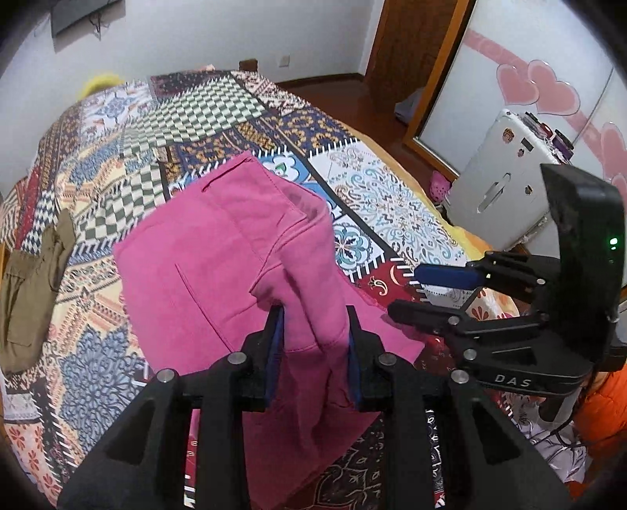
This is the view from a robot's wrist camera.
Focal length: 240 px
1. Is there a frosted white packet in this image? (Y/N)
N
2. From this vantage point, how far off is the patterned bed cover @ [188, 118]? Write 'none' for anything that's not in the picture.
36.1 centimeters
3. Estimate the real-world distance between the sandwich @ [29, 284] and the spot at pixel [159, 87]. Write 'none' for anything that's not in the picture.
none
